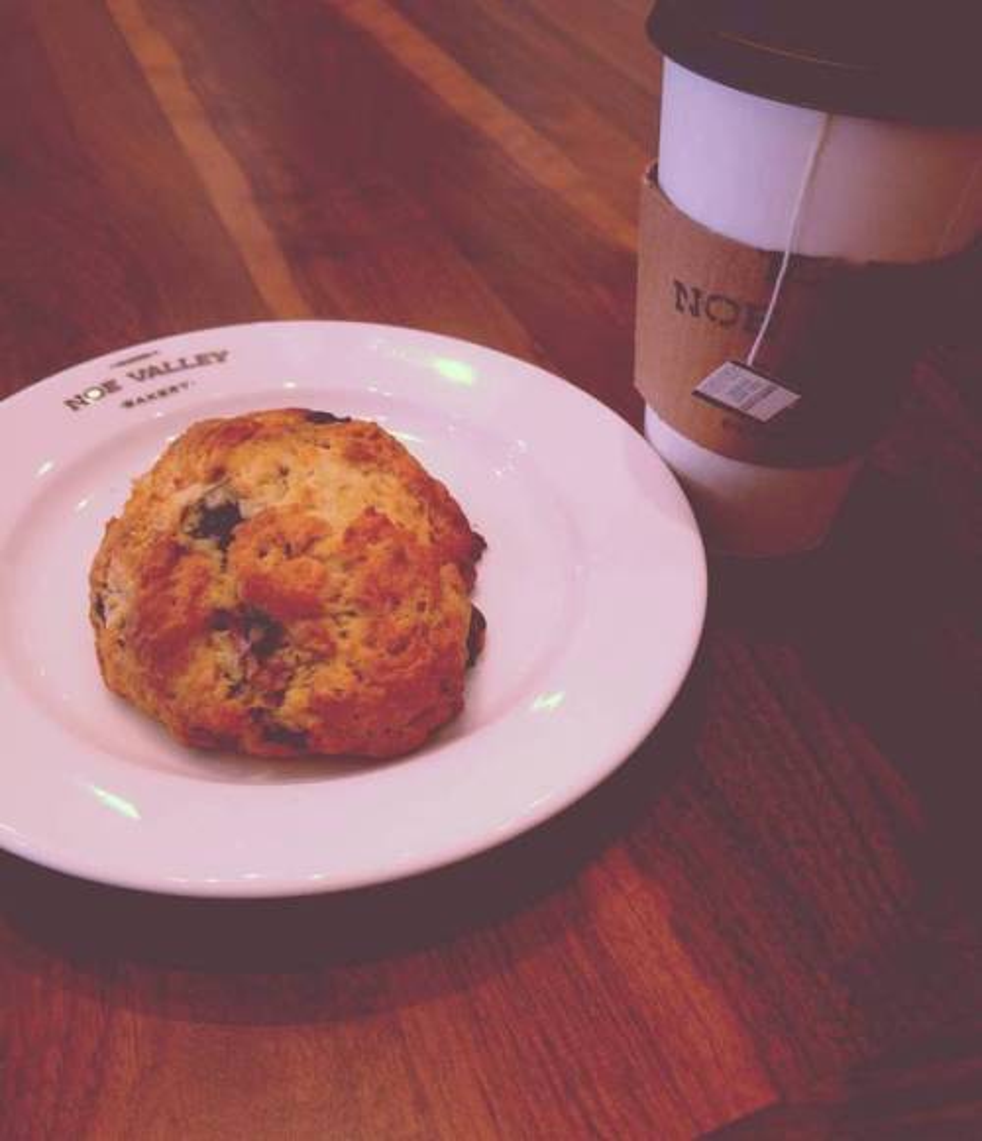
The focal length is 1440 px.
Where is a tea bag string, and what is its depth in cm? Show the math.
Location: (792, 232)
Opposite edges: (751, 368), (827, 112)
Size in pixels = sqrt((827 - 751)**2 + (368 - 112)**2) = 267 px
Actual size ~ 7.0 cm
Depth = focal length * actual size / size in pixels = 1440 * 7.0 / 267 = 37.8 cm
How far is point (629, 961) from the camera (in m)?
0.367
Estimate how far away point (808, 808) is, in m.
0.398
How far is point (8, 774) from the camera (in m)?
0.376
